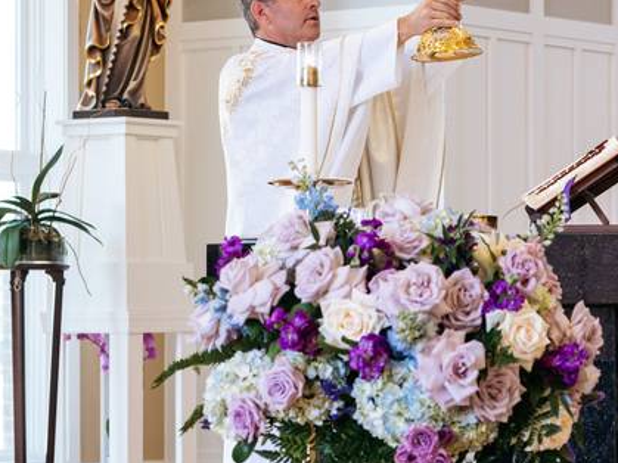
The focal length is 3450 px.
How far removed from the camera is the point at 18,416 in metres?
14.6

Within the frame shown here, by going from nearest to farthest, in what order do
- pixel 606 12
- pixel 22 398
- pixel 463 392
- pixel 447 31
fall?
pixel 463 392
pixel 447 31
pixel 22 398
pixel 606 12

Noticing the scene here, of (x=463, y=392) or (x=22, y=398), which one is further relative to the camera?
(x=22, y=398)

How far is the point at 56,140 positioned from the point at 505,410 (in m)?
11.4

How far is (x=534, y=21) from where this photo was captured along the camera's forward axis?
54.6 ft

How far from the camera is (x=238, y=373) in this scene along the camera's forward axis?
18.1 feet

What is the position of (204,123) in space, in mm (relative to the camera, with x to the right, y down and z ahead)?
(-513, -531, 16911)

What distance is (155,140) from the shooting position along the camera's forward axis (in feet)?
50.0

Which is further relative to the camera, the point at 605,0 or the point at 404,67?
the point at 605,0

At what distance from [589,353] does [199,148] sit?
37.8ft

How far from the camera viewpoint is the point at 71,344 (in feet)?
52.8

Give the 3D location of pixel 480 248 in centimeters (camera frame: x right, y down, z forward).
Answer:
(27, 3, 547)

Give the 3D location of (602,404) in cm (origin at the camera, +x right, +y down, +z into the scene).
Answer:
(71, 42, 828)

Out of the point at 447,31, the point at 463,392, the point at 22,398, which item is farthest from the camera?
the point at 22,398

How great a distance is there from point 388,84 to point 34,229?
19.4 ft

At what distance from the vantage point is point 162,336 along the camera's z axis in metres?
16.2

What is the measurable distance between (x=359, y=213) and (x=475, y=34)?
33.7 ft

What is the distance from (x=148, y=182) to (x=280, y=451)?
31.1ft

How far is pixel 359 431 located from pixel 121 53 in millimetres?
10035

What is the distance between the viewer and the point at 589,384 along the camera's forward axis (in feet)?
18.1

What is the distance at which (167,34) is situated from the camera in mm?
16845

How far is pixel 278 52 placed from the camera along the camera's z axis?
936 cm

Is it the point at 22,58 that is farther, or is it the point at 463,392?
the point at 22,58
